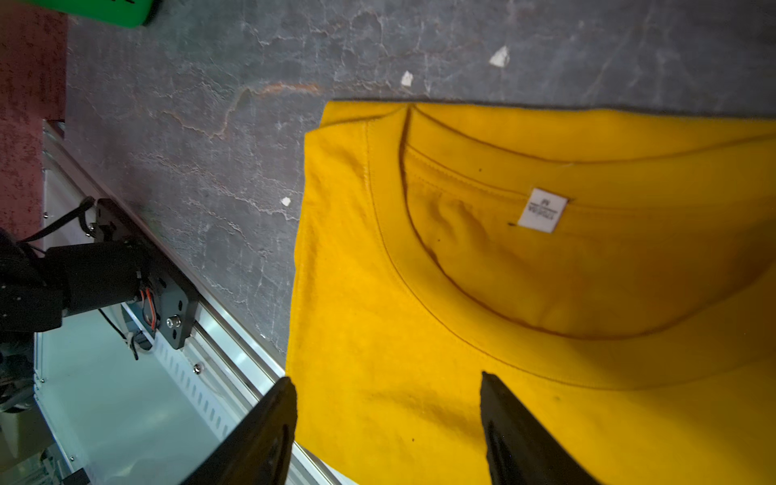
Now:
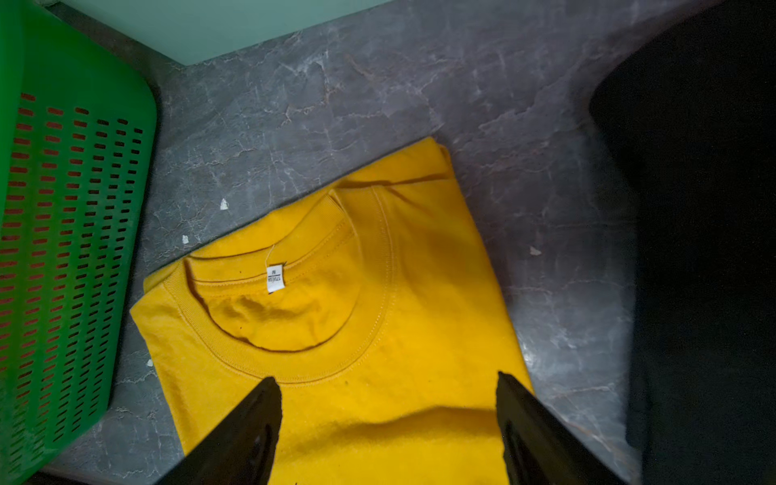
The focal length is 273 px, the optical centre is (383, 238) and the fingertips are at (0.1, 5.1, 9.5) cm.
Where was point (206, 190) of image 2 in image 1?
[483, 19]
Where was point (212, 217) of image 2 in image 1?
[468, 67]
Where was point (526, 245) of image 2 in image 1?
out of view
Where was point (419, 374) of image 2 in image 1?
[691, 473]
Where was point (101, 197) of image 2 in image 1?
out of view
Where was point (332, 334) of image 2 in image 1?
[580, 334]
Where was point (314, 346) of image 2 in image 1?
[531, 327]
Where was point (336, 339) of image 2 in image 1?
[583, 345]
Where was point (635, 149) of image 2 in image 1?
out of view
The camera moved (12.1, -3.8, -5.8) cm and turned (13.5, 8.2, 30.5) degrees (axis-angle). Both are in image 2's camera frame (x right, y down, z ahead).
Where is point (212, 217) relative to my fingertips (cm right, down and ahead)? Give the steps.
Match in image 1: (468, 67)
Lens distortion: small
With the camera's turn undone = (468, 67) rotated by (-13.5, -8.2, -30.5) degrees = (351, 138)
Parallax in x = 351 - 212 = 139 px
Pixels from centre = 351 - 383 = -32 px
Depth = (focal length * move right - pixels from centre * move ahead) / parallax = (273 * 12.1 - (-32) * (-5.8)) / 139 = (3303.3 - 185.6) / 139 = 3117.7 / 139 = 22.4 cm
Right of the camera = (x - centre x) * depth / focal length = (212 - 383) * 22.4 / 273 = -14.0 cm
Down from the camera = (y - centre y) * depth / focal length = (217 - 238) * 22.4 / 273 = -1.7 cm
Offset = (right, down, depth) - fingertips = (-14.0, -1.7, 22.4) - (0.1, 5.1, 9.5) = (-14.1, -6.8, 12.9) cm
Is that point where the fingertips would close? no
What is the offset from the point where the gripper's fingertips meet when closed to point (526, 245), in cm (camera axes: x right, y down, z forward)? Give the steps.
Match in image 1: out of view, so can't triangulate
Estimated depth ≈ 15.8 cm
Right of the camera = (x - centre x) * depth / focal length = (526 - 383) * 15.8 / 273 = 8.3 cm
Down from the camera = (y - centre y) * depth / focal length = (245 - 238) * 15.8 / 273 = 0.4 cm
Offset = (right, down, depth) - fingertips = (8.3, 0.4, 15.8) - (0.1, 5.1, 9.5) = (8.2, -4.7, 6.3) cm
Is that point where the fingertips would close? no
